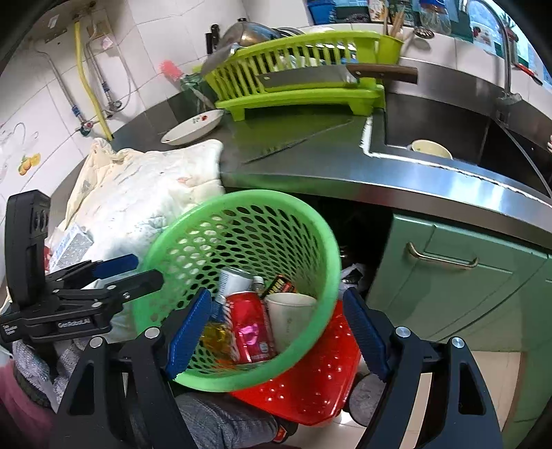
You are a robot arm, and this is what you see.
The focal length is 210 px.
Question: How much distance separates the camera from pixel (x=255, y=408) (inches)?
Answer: Approximately 12.8 inches.

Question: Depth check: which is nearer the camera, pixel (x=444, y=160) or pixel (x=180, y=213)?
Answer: Pixel (x=444, y=160) is closer.

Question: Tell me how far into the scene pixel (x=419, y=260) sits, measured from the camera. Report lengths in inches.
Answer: It's roughly 10.7 inches from the lens.

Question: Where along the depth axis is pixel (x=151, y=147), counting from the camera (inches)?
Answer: Pixel (x=151, y=147) sits about 22.6 inches away.

